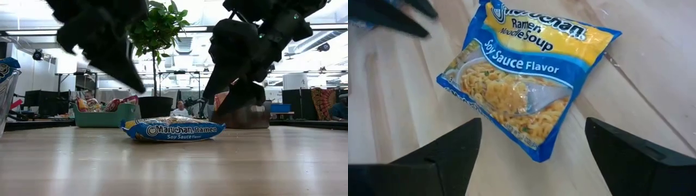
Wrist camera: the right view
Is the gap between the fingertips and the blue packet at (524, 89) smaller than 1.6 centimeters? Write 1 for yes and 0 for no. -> 0
